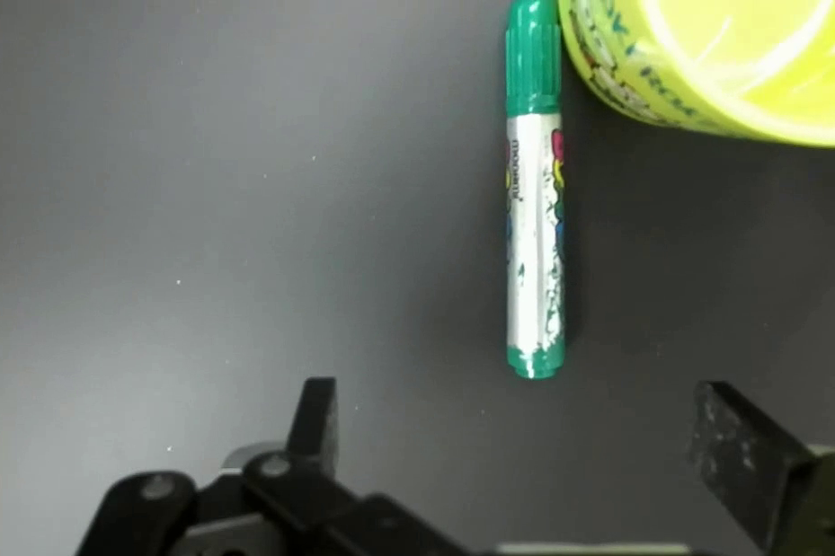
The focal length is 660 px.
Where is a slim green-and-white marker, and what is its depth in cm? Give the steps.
Location: (535, 239)
Opposite edges: (507, 190), (563, 189)
Apparent size = √((563 - 507)² + (190 - 189)²) = 56 px
Physical size ≈ 1.7 cm
Distance = focal length × physical size / apparent size = 660 × 1.7 / 56 = 20.0 cm
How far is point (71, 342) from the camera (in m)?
0.257
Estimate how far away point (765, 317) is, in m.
0.232
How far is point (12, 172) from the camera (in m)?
0.238
